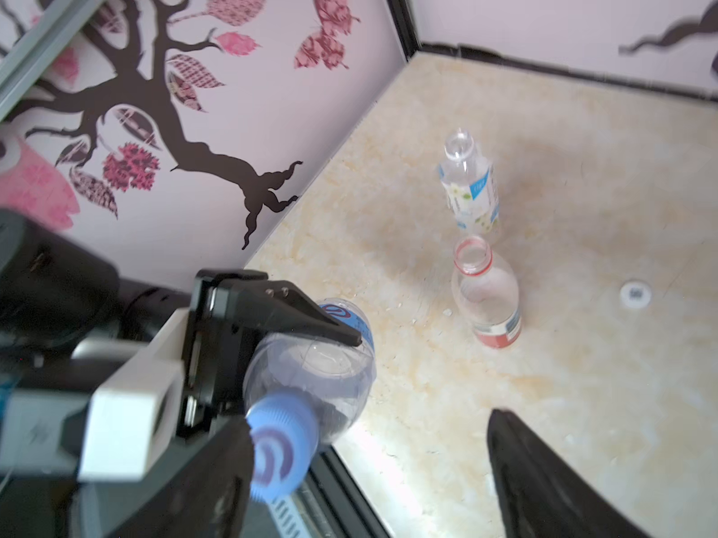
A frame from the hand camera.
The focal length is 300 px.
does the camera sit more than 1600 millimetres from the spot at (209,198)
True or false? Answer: false
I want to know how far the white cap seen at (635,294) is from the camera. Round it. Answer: Close to 36 centimetres.
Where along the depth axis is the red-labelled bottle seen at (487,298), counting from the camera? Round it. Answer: Approximately 28 centimetres.
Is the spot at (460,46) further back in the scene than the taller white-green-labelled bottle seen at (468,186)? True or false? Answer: true
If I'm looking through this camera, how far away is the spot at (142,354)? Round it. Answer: 14 centimetres or so.
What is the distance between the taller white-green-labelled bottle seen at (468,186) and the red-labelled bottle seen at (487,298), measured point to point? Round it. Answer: Looks like 12 centimetres.
